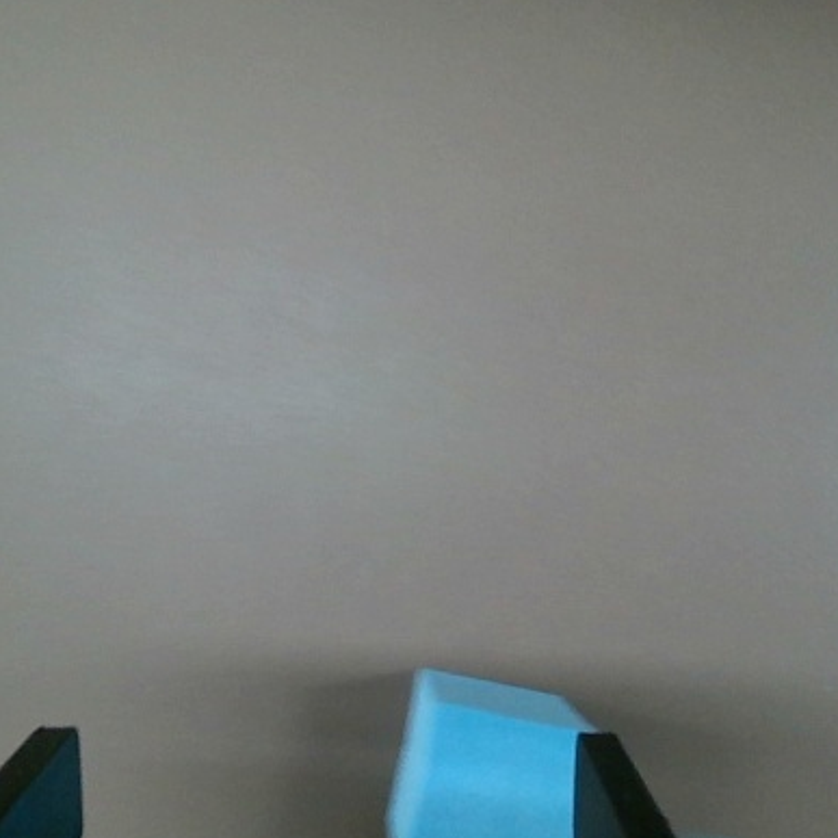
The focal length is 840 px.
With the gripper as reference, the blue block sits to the right.
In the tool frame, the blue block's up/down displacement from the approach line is 8.5 centimeters down.
